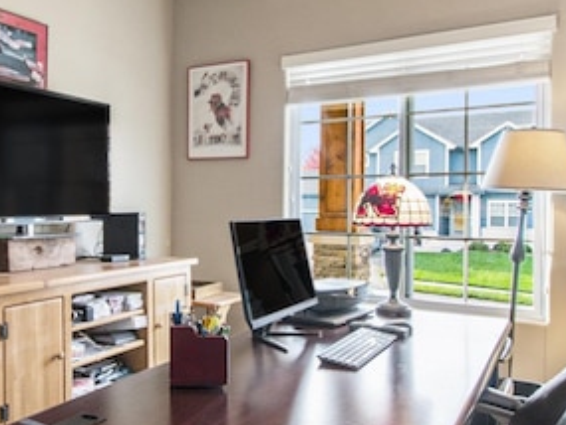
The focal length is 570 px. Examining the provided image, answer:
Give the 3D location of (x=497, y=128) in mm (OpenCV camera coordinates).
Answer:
(1131, -465, 3420)

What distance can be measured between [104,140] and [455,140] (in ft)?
6.53

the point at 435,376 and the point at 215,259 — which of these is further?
the point at 215,259

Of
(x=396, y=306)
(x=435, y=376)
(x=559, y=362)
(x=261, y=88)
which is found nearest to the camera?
(x=435, y=376)

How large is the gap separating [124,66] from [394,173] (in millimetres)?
1816

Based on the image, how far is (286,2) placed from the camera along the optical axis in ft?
12.3

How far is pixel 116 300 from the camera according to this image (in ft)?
8.54

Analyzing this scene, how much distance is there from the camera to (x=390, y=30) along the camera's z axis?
350 cm

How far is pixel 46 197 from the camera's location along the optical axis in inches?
102

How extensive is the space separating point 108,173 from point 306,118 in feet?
4.85

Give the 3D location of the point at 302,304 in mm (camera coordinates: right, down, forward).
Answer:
(55, 335, 2130)

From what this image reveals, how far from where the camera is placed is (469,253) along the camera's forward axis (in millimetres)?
3493

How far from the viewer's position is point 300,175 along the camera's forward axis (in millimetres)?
3854

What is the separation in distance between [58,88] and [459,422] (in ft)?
8.68

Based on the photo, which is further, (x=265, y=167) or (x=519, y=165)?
(x=265, y=167)

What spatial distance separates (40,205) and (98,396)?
1.50 m

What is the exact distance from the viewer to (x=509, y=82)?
10.9ft

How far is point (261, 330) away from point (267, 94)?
2202mm

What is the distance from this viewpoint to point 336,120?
3.79 m

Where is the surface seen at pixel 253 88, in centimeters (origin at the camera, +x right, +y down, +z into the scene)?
(-22, -83, 385)

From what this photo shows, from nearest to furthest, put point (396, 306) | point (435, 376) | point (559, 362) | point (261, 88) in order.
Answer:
1. point (435, 376)
2. point (396, 306)
3. point (559, 362)
4. point (261, 88)

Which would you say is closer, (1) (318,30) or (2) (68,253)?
(2) (68,253)

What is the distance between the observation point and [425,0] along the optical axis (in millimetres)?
3423
